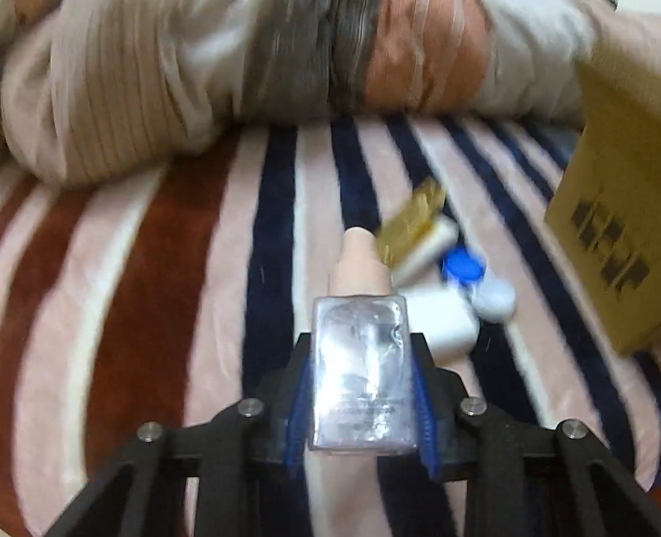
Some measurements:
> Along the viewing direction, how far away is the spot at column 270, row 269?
Approximately 24.1 centimeters.
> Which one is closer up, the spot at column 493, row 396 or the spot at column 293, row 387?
The spot at column 293, row 387.
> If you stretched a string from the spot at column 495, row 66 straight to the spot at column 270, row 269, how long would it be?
Approximately 33.4 centimeters.
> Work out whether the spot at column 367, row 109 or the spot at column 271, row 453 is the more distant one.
The spot at column 367, row 109.
